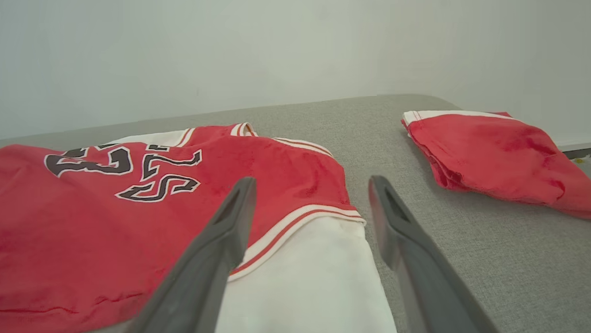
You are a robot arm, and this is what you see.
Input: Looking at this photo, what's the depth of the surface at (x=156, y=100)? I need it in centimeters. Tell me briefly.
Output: The depth of the surface at (x=156, y=100) is 64.8 centimeters.
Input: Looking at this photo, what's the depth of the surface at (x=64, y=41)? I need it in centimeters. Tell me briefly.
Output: The depth of the surface at (x=64, y=41) is 58.3 centimeters.
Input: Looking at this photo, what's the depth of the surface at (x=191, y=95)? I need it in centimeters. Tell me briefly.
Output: The depth of the surface at (x=191, y=95) is 64.6 centimeters.
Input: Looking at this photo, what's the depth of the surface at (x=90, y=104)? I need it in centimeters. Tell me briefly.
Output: The depth of the surface at (x=90, y=104) is 64.5 centimeters.
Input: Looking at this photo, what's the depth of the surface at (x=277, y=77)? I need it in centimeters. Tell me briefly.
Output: The depth of the surface at (x=277, y=77) is 63.6 centimeters.
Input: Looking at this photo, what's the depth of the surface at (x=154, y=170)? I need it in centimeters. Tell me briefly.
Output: The depth of the surface at (x=154, y=170) is 26.8 centimeters.
